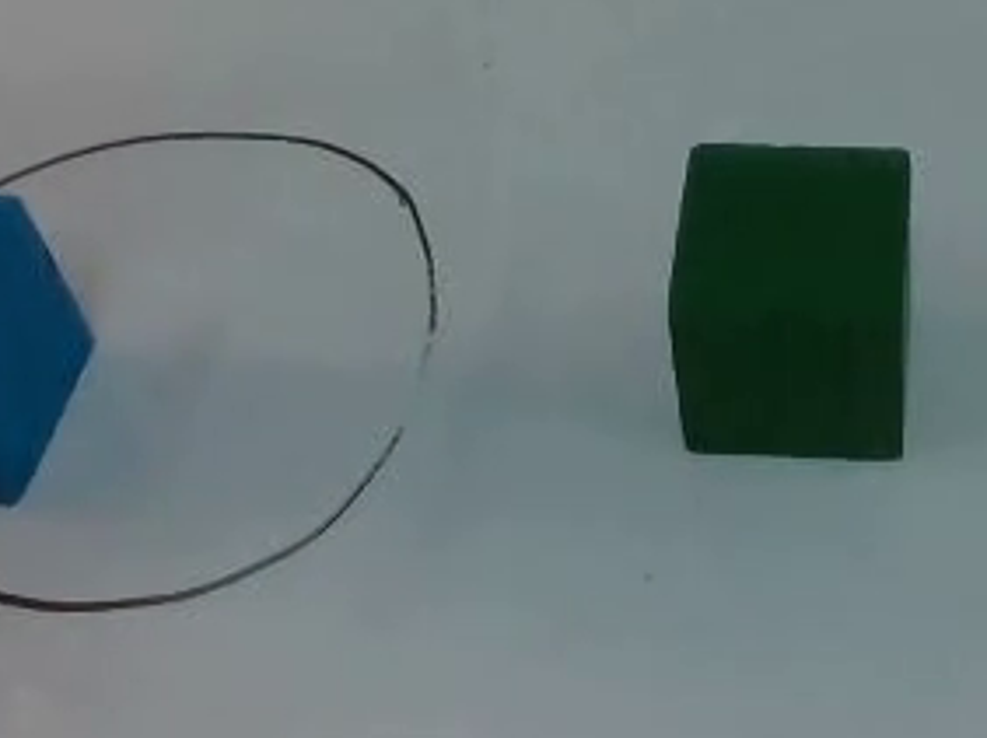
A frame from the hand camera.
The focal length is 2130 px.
From the camera's view, would pushing the black hand-drawn circle on its left side make it slide toward the green cube near (x=785, y=299)?
yes

Excluding the object nearer the left edge of the view, which one remains, the green cube near (x=785, y=299) or the black hand-drawn circle?
the green cube

If the robot must leave behind whichever item appears nearer the bottom of the photo, which of the black hand-drawn circle or the green cube near (x=785, y=299) does it take?
the black hand-drawn circle

If the image is read out row by row starting from the top, is the green cube near (x=785, y=299) reached before the black hand-drawn circle?
no

